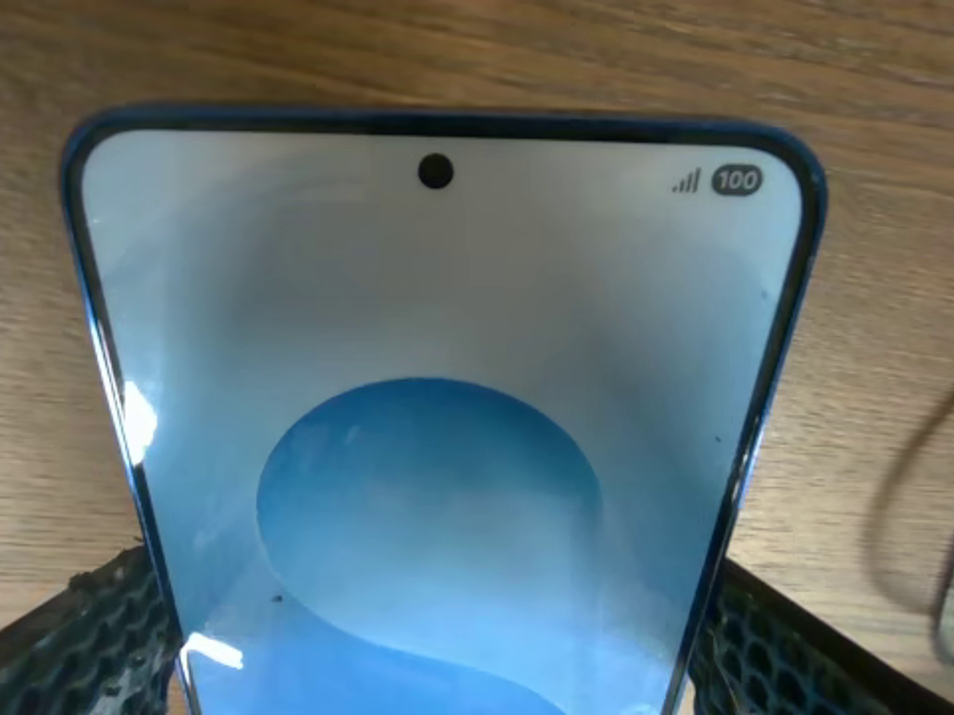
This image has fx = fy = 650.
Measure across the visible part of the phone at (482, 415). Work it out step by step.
Real size ~ 7.5 cm
Edges: (111, 408), (762, 421)
Size in pixels = sqrt((762 - 111)**2 + (421 - 408)**2) = 651 px
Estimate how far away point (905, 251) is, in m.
0.157
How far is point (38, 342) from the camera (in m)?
0.144
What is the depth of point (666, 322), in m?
0.068
